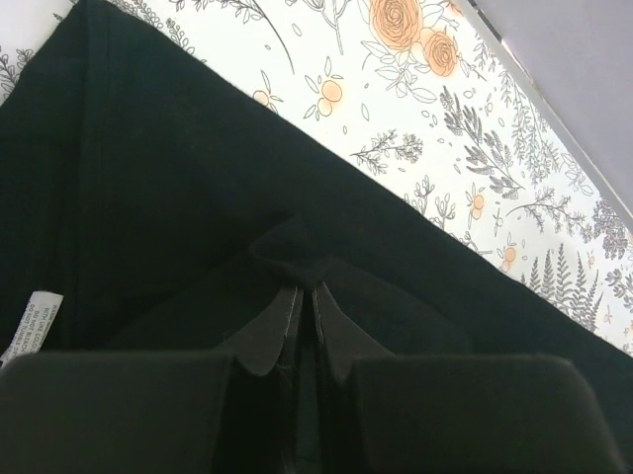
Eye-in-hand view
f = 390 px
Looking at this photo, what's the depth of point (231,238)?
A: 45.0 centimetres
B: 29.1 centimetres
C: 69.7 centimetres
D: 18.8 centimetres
D: 18.8 centimetres
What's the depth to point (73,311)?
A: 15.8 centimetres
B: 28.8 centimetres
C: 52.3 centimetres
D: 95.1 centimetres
A: 15.8 centimetres
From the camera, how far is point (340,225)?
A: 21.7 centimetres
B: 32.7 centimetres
A: 21.7 centimetres
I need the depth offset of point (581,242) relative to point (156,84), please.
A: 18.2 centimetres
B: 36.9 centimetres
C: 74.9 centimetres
A: 18.2 centimetres
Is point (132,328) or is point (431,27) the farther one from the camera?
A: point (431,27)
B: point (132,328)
A: point (431,27)
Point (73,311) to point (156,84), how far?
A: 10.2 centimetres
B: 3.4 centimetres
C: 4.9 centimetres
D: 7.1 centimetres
A: 10.2 centimetres
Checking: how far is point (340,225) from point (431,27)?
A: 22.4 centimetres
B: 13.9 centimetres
B: 13.9 centimetres
